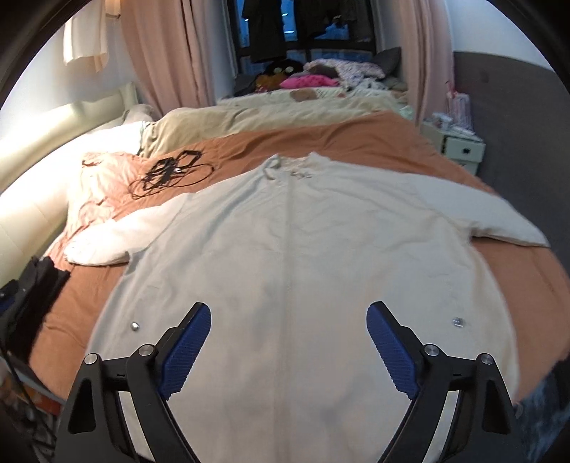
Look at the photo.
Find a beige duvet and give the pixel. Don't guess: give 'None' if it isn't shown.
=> (249, 117)
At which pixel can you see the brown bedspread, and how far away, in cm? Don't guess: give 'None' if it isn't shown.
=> (374, 142), 69.4 cm
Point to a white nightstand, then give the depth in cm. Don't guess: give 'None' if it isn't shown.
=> (460, 149), 104.5 cm
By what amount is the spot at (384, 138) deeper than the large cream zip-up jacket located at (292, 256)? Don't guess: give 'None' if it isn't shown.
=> approximately 33.7 cm
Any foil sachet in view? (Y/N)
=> N
